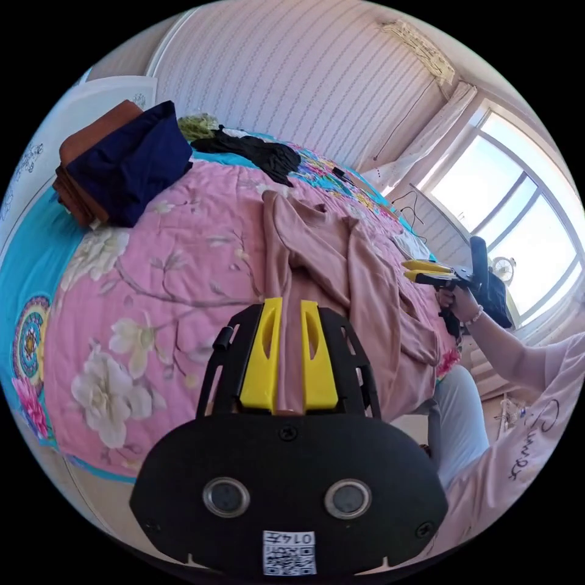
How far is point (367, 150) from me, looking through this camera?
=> approx. 158.8 centimetres
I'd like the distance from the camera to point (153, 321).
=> approx. 19.8 centimetres
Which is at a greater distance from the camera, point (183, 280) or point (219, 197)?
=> point (219, 197)
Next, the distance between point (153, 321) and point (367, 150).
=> approx. 263.4 centimetres
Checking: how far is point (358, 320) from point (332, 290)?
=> approx. 8.8 centimetres
